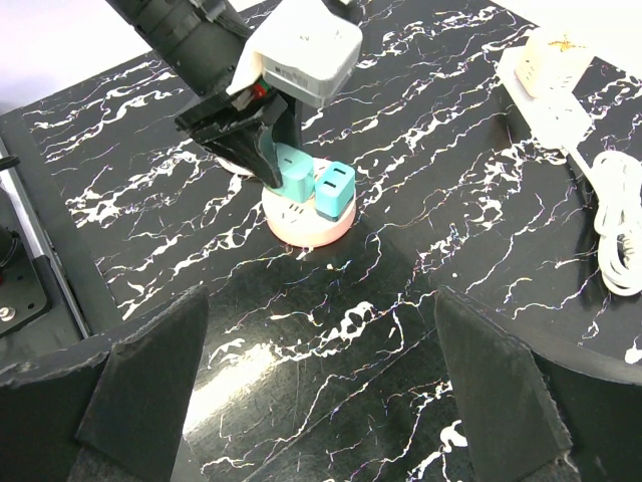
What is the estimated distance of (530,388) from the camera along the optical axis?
0.264 feet

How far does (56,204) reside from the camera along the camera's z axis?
18.41 inches

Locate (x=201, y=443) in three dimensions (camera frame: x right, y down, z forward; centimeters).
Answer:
(-10.4, 16.6, 32.8)

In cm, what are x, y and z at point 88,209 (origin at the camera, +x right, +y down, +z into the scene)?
(-27.8, -4.2, 45.8)

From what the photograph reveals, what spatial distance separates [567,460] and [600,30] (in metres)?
0.676

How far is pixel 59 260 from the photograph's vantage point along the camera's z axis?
433mm

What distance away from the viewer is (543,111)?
0.467 meters

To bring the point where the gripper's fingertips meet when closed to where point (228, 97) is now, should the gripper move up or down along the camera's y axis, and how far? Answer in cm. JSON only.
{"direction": "up", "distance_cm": 10.8}

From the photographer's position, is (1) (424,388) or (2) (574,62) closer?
(1) (424,388)

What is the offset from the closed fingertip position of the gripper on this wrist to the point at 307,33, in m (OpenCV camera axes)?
(-0.007, -0.123, 0.042)

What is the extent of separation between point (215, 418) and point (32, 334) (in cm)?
20.6

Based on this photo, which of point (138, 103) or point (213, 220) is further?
point (138, 103)

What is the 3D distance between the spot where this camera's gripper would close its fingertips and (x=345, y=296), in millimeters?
243

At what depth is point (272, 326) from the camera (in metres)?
0.376

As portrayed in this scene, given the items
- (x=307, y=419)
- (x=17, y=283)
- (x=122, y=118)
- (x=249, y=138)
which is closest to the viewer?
(x=249, y=138)

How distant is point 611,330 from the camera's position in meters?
0.360

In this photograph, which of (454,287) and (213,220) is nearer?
(454,287)

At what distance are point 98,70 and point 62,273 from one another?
0.345 m

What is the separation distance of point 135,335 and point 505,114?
1.742ft

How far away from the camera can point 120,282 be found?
40.8 centimetres

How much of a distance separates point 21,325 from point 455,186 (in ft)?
1.572

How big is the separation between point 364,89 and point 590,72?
0.315 metres

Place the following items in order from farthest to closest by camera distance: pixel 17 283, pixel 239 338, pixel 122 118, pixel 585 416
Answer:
pixel 122 118 > pixel 17 283 > pixel 239 338 > pixel 585 416

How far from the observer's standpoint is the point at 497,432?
0.096m

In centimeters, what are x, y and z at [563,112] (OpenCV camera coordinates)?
(28.3, -15.7, 46.1)

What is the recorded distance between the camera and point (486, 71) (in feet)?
1.803

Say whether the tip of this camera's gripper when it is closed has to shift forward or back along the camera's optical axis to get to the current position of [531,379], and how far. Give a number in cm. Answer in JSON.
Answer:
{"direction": "back", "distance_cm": 6.9}
